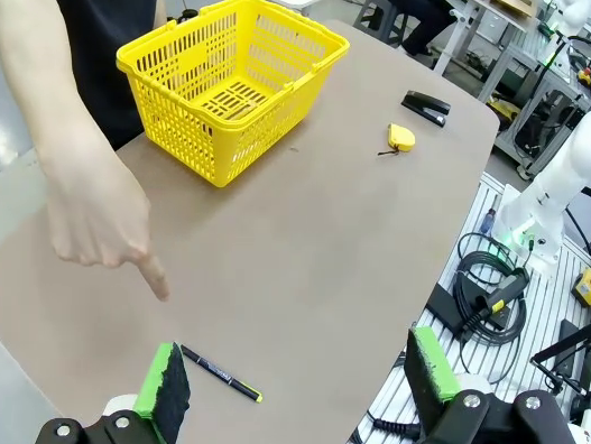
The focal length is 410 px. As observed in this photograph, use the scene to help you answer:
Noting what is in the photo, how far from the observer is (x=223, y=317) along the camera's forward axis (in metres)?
0.56

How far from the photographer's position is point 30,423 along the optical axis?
3.517ft

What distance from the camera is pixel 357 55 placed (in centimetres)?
103.5

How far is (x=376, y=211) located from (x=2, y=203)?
5.438ft

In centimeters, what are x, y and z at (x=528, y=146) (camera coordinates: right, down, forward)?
(155.8, -49.5, 236.1)

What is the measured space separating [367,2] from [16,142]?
8.672 ft

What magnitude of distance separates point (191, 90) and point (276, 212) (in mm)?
305

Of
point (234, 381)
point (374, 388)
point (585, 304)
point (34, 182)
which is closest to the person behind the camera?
point (234, 381)

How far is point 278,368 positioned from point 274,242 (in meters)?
0.20

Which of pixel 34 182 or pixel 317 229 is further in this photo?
pixel 34 182

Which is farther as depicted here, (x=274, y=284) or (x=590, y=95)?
(x=590, y=95)

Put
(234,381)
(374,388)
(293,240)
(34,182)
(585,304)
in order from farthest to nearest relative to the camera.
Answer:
(34,182)
(585,304)
(293,240)
(374,388)
(234,381)

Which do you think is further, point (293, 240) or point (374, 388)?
point (293, 240)

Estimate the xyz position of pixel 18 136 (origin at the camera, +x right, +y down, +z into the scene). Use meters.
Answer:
(-1.469, -0.460, 1.773)

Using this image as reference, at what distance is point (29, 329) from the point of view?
0.48 metres

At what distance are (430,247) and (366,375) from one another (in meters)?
0.28

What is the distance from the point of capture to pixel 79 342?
0.49 meters

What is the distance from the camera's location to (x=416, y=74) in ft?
3.46

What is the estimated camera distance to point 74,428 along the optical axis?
0.08 m

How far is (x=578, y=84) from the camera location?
1792 millimetres

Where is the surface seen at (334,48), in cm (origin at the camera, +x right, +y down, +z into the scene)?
(7.6, -32.1, 70.4)

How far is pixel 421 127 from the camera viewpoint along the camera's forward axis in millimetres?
914

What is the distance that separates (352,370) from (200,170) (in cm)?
39.9
